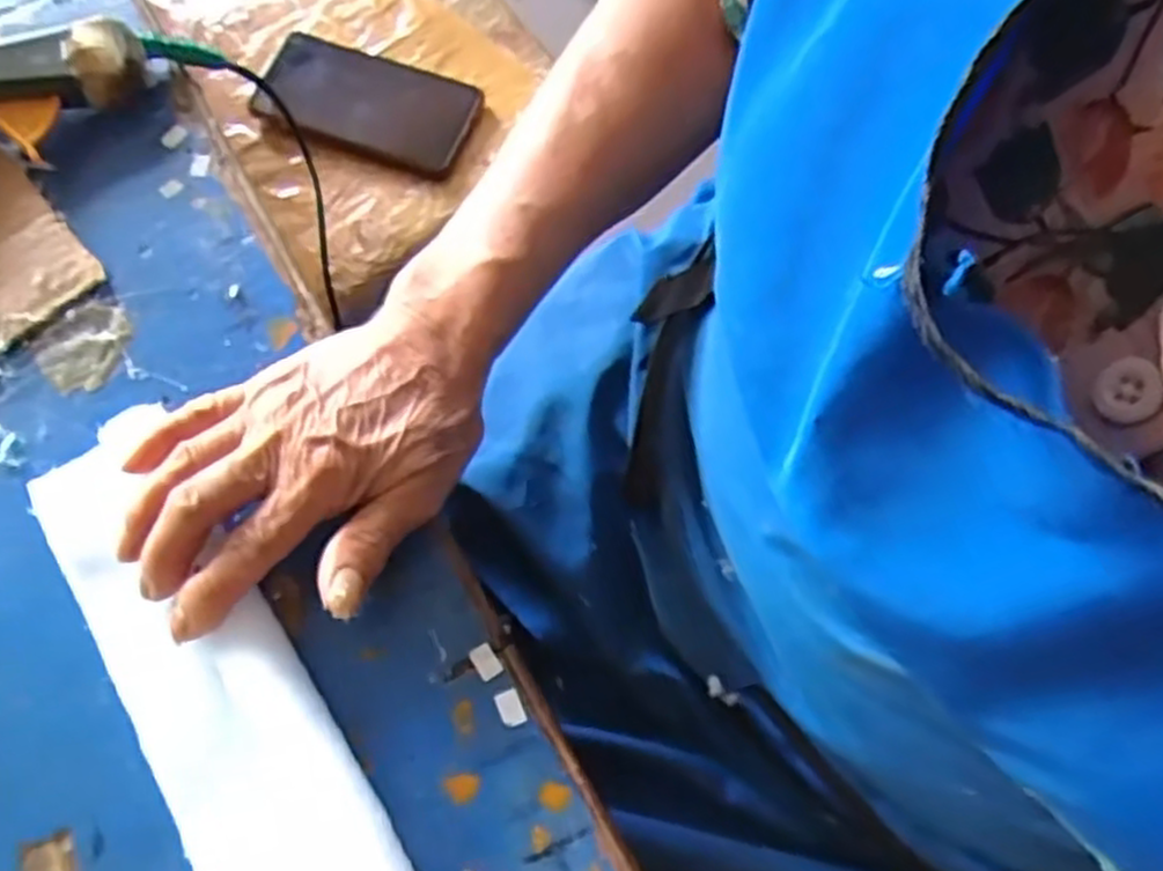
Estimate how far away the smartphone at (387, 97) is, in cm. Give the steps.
Edge pixels: (265, 72), (468, 137)
True size across the line of sight: about 16.2 cm
Apparent size = sqrt((468 - 265)^2 + (137 - 72)^2) = 213 px
Focal length: about 860 px
Distance from the camera = focal length * true size / apparent size = 860 * 16.2 / 213 = 65.4 cm
